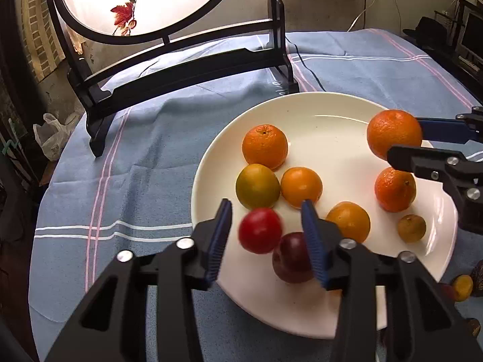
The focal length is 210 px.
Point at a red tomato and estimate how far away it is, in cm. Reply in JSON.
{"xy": [260, 229], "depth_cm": 13.3}
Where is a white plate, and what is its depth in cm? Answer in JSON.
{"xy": [323, 125], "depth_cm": 24.3}
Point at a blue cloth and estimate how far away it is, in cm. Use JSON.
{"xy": [131, 194], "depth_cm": 19.8}
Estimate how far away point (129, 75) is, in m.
0.408
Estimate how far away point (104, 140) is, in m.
0.280
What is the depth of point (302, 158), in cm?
21.9
